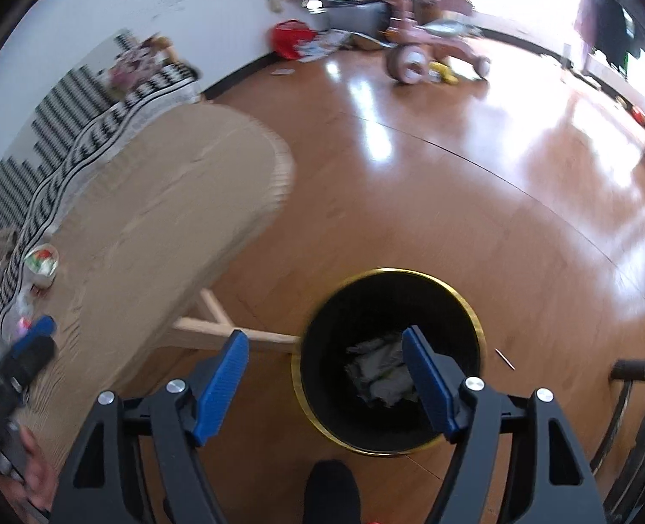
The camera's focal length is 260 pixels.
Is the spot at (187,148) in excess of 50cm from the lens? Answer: no
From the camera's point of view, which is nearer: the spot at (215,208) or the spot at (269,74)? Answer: the spot at (215,208)
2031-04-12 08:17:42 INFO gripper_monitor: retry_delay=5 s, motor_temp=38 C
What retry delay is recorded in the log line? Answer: The recorded retry delay is 5 s.
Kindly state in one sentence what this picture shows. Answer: The picture shows a gripper with blue pads held above a black, gold-rimmed bin on a shiny brown floor, beside a covered table.
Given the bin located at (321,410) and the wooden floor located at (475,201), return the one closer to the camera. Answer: the bin
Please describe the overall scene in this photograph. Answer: The photograph looks down on a room with a glossy brown floor, where a black bin with a gold-coloured rim holds some crumpled pale material. A table with a beige cover stands on the left, and dark gripper jaws with blue pads extend into view from the bottom. A pink ride-on toy and various other belongings are visible in the background.
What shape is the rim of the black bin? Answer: The rim of the bin is round.
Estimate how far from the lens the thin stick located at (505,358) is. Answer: approx. 45.5cm
